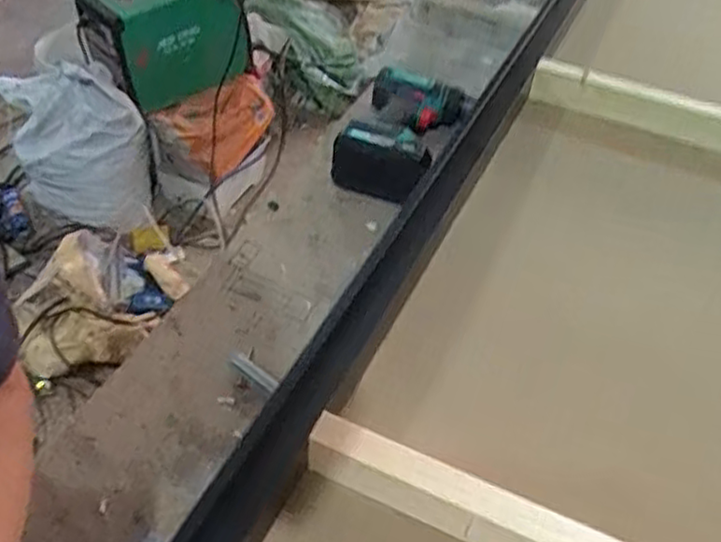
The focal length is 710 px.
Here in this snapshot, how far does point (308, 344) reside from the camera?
2.273 ft

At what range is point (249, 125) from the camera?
6.953ft

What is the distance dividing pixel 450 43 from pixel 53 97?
1300 mm

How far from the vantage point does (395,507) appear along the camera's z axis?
48.5 centimetres

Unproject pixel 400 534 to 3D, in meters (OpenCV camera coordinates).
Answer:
(0.027, 0.178, 0.477)

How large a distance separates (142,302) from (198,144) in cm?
49.2

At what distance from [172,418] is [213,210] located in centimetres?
141.8

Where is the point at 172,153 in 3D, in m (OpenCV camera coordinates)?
(-0.544, -0.339, 2.041)

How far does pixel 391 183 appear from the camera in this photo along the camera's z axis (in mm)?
837

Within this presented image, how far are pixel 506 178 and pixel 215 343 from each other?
0.377m

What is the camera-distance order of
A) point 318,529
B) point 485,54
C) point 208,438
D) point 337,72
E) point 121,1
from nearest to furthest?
point 318,529
point 208,438
point 485,54
point 121,1
point 337,72

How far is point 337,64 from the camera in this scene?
2.636m

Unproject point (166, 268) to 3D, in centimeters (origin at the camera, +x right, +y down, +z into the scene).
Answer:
(-51.0, -0.6, 185.7)

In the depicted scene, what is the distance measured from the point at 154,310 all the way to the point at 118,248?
0.980 feet

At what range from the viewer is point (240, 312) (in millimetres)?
728

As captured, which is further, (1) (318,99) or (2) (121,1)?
(1) (318,99)

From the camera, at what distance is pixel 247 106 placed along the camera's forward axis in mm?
2110

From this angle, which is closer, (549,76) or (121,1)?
(549,76)

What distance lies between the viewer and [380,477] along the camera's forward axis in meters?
0.471

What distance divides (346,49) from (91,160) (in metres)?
1.161

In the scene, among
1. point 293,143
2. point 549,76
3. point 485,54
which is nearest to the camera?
point 549,76

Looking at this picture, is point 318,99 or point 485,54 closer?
point 485,54

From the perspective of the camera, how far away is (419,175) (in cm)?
81.6
